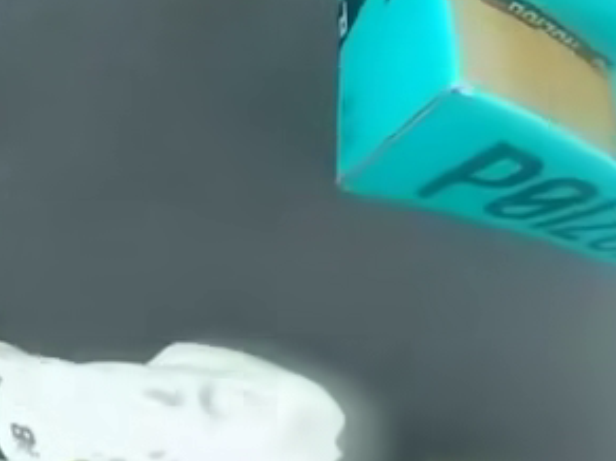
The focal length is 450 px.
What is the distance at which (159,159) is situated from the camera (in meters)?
0.301

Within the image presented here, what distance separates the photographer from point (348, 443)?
296 millimetres

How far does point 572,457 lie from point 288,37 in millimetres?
484

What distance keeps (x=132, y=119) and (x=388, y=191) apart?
0.633ft

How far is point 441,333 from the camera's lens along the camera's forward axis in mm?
337

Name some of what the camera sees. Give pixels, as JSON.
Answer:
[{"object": "sneaker", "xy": [109, 421]}, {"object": "teal box", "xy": [532, 113]}]

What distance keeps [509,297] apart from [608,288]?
0.546 ft

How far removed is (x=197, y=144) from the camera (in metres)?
0.311

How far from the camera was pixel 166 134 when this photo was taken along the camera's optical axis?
0.306 metres

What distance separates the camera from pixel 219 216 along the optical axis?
304 mm

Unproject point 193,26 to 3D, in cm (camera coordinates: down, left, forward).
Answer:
(-17.1, 8.8, 33.2)

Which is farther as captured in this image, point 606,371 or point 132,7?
point 606,371

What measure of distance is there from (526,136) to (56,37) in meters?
0.340

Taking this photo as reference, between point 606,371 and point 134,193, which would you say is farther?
point 606,371

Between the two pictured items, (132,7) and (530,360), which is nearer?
(132,7)

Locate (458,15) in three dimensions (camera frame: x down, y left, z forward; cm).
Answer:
(-23.1, -16.0, 41.6)

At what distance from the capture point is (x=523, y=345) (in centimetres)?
36.1

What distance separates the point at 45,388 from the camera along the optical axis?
175mm
